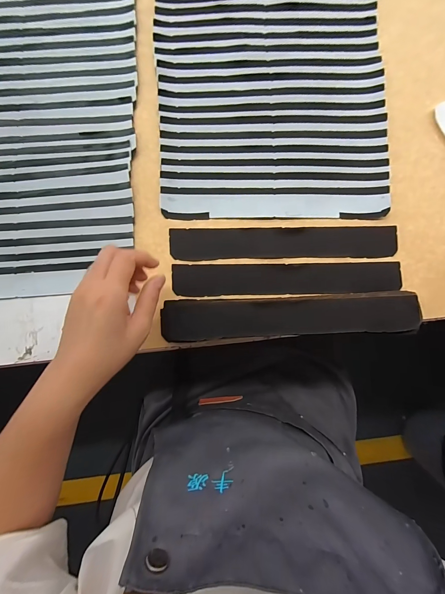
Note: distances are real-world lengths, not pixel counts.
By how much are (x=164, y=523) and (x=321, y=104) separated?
441mm

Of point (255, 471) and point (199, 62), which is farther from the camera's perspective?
point (199, 62)

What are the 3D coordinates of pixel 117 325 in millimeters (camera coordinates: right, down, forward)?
(-85, 23, 225)

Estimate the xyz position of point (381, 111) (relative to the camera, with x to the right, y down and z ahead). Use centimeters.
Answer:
(18.5, -21.6, 32.4)

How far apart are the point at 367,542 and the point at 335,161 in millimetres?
363

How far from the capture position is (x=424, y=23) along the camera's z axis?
32.6cm

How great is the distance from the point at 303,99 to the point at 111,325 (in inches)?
13.09

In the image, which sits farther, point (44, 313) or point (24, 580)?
point (44, 313)

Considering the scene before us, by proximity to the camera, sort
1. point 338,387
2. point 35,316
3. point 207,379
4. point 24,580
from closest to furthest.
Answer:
1. point 24,580
2. point 35,316
3. point 207,379
4. point 338,387

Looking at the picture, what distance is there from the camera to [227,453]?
27.0 cm

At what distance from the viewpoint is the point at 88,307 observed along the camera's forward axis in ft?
0.735

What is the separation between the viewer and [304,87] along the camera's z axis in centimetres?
32.9

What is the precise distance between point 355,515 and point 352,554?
33 millimetres

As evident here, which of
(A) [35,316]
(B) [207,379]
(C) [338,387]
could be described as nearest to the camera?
(A) [35,316]

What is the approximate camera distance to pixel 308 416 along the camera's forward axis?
46.8cm

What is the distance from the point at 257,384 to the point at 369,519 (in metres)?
0.255

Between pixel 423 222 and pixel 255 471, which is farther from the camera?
pixel 423 222

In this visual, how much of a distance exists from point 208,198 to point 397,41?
288 millimetres

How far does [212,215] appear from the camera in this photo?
0.323m

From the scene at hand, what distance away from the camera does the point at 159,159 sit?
318mm

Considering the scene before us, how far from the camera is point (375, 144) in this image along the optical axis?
1.071 ft

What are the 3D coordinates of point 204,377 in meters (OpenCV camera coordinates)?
(-0.030, 0.133, 0.460)

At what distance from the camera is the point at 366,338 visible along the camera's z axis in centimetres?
107.1
